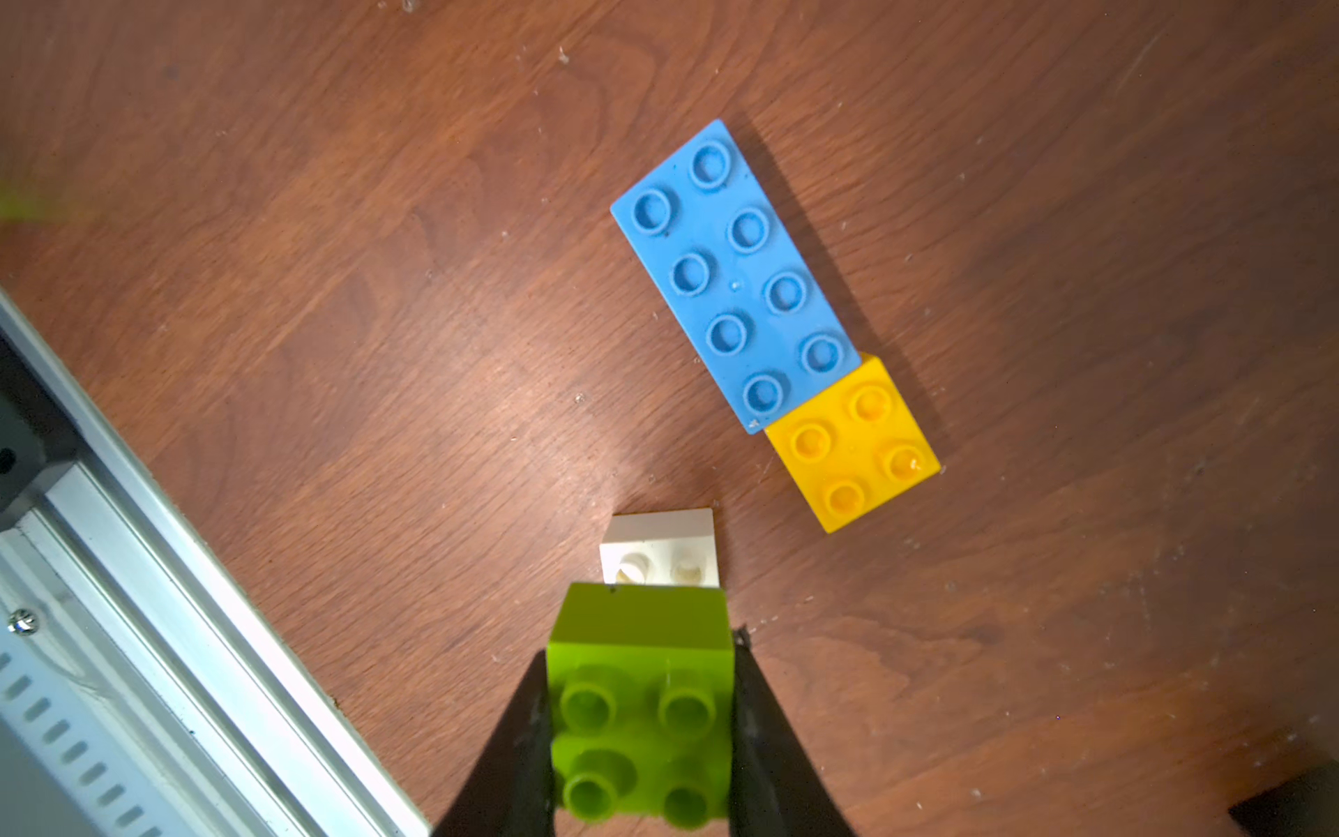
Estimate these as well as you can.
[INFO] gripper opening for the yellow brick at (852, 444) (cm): 3.1
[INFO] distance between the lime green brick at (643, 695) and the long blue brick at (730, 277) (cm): 8.2
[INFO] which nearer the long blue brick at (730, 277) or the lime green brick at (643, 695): lime green brick
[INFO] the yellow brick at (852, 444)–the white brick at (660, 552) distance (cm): 5.6
